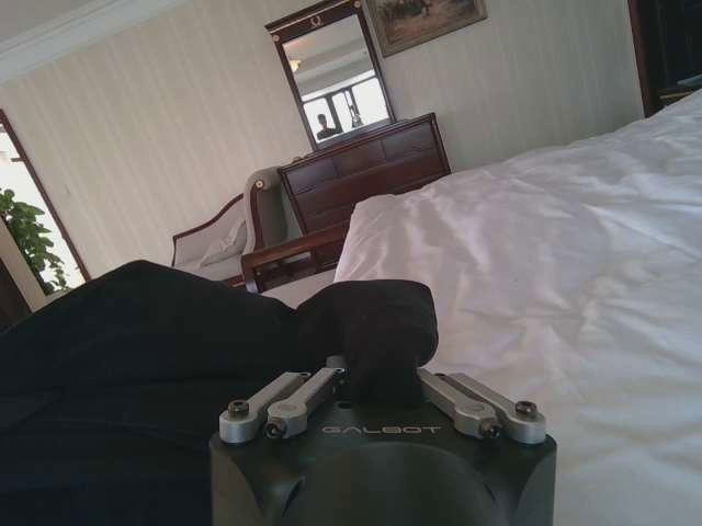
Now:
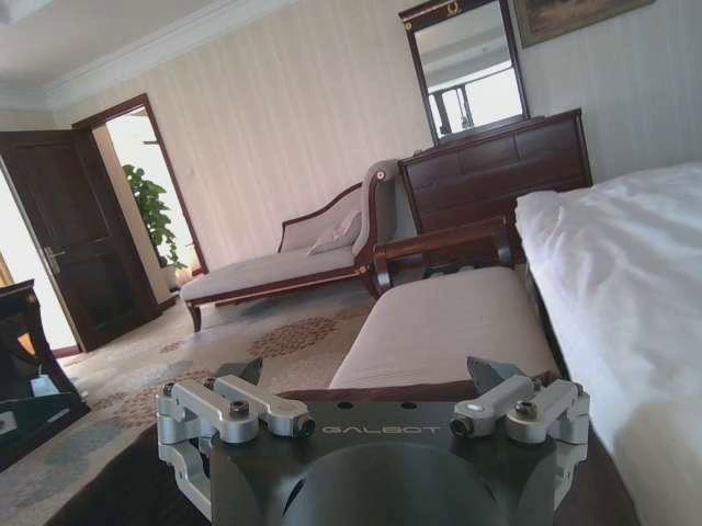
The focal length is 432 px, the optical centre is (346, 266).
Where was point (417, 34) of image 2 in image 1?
[285, 45]
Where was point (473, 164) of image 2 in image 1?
[347, 167]
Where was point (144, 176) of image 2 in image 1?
[15, 198]
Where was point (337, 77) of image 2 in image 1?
[212, 87]
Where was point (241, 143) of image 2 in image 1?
[119, 157]
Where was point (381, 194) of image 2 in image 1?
[264, 201]
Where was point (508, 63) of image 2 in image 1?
[372, 71]
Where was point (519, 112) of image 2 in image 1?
[387, 116]
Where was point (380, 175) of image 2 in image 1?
[259, 184]
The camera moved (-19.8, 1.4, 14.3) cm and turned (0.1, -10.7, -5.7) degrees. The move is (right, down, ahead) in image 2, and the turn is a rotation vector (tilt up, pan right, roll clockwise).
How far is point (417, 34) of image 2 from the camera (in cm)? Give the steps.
Same point in image 1: (285, 45)
Lens distortion: small
Without the rotation = (285, 45) rotated by (-0.1, 10.7, 5.7) degrees = (388, 46)
Parallax in x = 388 - 417 = -29 px
Pixels from centre = 388 - 346 = 42 px
Depth = (focal length * move right - pixels from centre * move ahead) / parallax = (432 * (-19.8) - 42 * 14.3) / (-29) = (-8553.6 - 600.6) / (-29) = -9154.2 / (-29) = 315.7 cm
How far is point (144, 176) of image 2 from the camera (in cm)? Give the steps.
Same point in image 1: (15, 198)
Lens distortion: small
Without the rotation = (15, 198) rotated by (-0.1, 10.7, 5.7) degrees = (135, 181)
Parallax in x = 135 - 144 = -9 px, too small to triangulate
Depth by eye ≈ 495.2 cm
